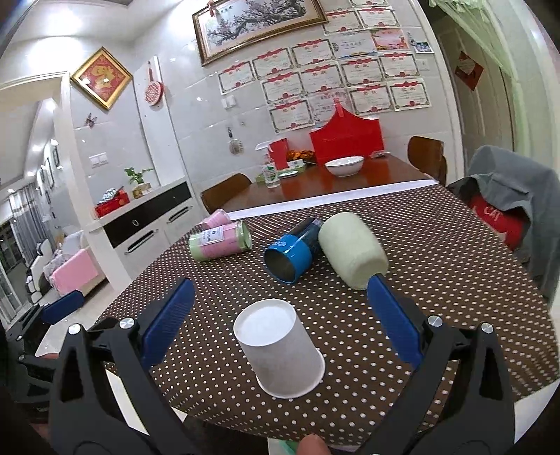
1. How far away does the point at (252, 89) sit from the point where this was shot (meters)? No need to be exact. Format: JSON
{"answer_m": 1.3}
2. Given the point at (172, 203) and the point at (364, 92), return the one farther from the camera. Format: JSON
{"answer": "point at (172, 203)"}
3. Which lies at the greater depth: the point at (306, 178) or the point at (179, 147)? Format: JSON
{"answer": "point at (179, 147)"}
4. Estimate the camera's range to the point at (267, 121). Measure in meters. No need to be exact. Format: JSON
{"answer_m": 1.4}
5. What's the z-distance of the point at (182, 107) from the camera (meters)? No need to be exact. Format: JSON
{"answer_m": 1.5}
